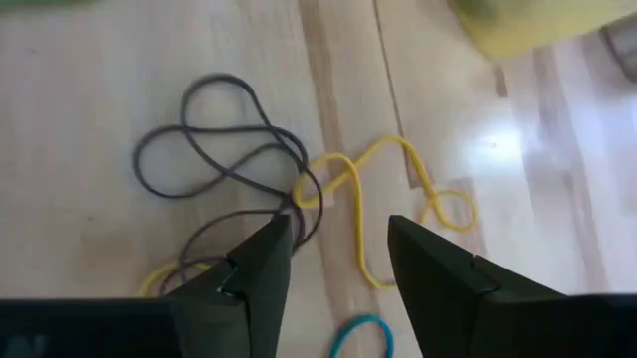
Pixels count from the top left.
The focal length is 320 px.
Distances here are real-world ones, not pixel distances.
The vector from the spot at pixel x=137, y=48 to the spot at pixel x=153, y=122 has a length of 1.3 inches.
Of the spot at pixel x=170, y=266 and the spot at pixel x=528, y=221, the one with the larger depth is the spot at pixel x=528, y=221.
Between the spot at pixel x=434, y=279 and the spot at pixel x=226, y=37, the greater distance from the camera belongs to the spot at pixel x=226, y=37.
Measured point to point, the spot at pixel x=434, y=279 and the spot at pixel x=226, y=37 are 5.2 inches apart.
Seen from the camera, the spot at pixel x=31, y=202 lies at a depth of 4.6 inches.
The real-world distance between the spot at pixel x=31, y=202 and the spot at pixel x=528, y=221 is approximately 9.8 inches.
From the lens, the spot at pixel x=137, y=48 is about 5.3 inches away.
